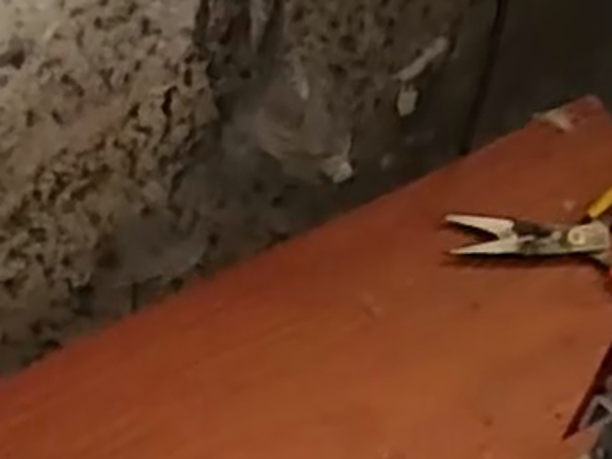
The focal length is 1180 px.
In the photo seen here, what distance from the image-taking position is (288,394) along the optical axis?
659mm

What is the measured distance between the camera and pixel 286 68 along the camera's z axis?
0.746 metres

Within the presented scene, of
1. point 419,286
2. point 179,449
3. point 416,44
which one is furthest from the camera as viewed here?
point 416,44

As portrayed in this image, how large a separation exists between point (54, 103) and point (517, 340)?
303mm

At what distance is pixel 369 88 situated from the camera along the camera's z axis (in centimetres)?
87.7

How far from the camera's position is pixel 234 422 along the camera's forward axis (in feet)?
2.115

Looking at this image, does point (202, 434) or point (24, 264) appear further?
point (24, 264)

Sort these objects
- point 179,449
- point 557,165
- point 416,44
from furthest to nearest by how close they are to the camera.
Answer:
1. point 416,44
2. point 557,165
3. point 179,449

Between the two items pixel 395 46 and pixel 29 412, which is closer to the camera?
pixel 29 412

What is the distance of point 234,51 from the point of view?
742mm

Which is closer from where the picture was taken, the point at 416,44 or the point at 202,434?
the point at 202,434

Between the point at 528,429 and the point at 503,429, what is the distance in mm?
14

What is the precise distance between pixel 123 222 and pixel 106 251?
2.5 cm

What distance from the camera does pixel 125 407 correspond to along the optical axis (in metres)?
0.645

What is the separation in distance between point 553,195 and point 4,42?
1.184 feet

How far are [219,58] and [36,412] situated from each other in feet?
0.820

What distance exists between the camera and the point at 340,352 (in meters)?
0.679

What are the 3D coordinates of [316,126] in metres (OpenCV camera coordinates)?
(0.007, -0.066, 0.761)

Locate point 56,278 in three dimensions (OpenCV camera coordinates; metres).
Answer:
(-0.170, 0.033, 0.800)

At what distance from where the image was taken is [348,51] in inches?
32.58

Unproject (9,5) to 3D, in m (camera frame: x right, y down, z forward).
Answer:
(-0.155, -0.117, 0.612)

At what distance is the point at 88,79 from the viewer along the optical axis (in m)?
0.684

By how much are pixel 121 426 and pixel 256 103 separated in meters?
0.235
